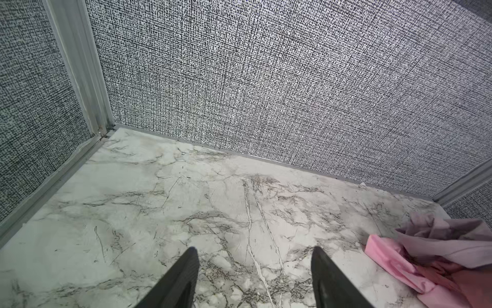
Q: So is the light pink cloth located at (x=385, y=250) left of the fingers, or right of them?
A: right
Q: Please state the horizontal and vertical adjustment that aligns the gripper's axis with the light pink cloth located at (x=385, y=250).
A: 294 millimetres to the right and 252 millimetres down
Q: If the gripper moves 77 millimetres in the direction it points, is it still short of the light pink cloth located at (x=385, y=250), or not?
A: yes
